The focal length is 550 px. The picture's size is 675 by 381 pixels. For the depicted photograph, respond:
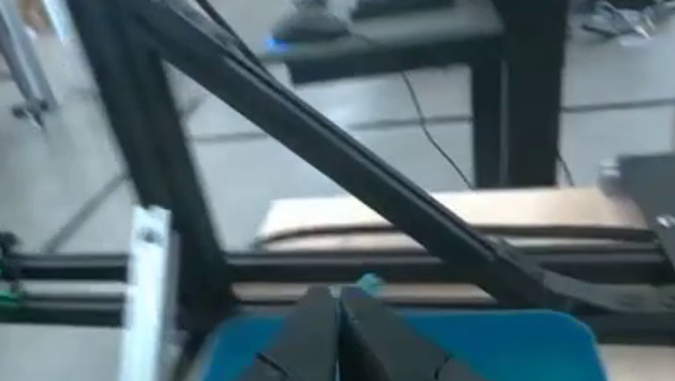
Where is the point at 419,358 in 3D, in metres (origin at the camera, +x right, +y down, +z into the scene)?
(0.011, 0.023, 0.075)

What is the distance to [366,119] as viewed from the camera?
273.7 cm

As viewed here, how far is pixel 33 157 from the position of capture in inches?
117.75

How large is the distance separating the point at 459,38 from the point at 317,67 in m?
0.189

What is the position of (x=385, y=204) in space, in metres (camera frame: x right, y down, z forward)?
(0.025, 0.008, 0.307)

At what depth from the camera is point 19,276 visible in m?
0.454

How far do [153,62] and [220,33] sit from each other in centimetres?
4.2

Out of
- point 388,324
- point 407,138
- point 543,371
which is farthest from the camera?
point 407,138

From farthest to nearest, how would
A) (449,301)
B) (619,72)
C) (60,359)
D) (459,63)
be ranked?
(619,72)
(60,359)
(459,63)
(449,301)

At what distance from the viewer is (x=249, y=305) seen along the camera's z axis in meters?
0.394

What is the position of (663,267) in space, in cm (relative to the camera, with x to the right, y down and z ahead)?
(20.0, 4.8, 35.8)

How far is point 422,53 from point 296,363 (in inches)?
28.32

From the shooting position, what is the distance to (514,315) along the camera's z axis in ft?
0.891

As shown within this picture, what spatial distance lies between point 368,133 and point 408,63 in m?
1.857

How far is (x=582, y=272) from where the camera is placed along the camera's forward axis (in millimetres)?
371

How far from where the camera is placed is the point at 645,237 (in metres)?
0.396

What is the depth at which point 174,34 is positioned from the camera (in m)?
0.279

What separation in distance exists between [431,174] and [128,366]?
76.60 inches

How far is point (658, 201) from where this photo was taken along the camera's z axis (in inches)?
16.08

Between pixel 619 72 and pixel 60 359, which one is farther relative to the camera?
pixel 619 72

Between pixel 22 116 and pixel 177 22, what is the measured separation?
397.8 cm

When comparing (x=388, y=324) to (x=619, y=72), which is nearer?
(x=388, y=324)
